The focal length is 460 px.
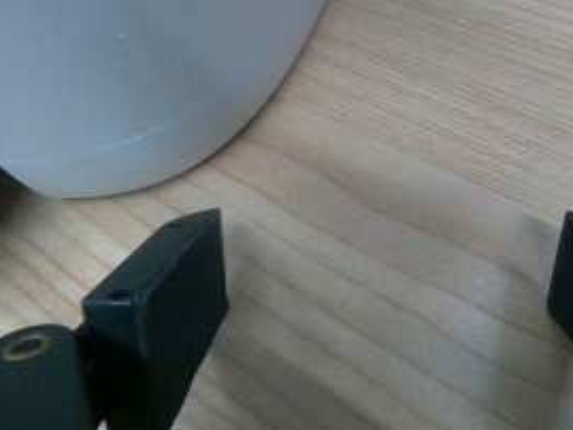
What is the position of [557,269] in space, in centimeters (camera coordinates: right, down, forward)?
(5.2, 1.0, 8.3)

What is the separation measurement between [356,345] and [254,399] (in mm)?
24

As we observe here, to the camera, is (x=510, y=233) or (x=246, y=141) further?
(x=246, y=141)

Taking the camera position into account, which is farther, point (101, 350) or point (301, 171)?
point (301, 171)

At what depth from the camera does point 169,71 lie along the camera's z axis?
3.75 inches

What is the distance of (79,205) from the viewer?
12.5 centimetres

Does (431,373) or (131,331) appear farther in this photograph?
(431,373)

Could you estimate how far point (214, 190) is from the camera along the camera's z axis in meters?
0.124

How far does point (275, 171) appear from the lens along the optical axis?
125mm

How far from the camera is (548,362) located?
93mm

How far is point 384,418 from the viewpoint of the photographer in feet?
0.302

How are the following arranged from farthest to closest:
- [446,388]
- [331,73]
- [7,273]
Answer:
[331,73]
[7,273]
[446,388]

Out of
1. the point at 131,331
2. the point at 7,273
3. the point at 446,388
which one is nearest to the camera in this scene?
the point at 131,331

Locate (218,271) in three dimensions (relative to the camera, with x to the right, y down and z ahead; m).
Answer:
(-0.013, 0.011, 0.091)

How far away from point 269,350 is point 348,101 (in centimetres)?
7.4

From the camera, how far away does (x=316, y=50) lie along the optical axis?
14.5 centimetres

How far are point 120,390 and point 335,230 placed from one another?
0.203 ft

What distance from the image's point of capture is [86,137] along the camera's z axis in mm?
98

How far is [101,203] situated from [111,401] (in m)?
0.068

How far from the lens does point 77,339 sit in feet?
0.213

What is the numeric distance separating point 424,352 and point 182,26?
83 mm

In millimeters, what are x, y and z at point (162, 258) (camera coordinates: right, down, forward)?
(-19, 7, 74)

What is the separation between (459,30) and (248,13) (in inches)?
2.97
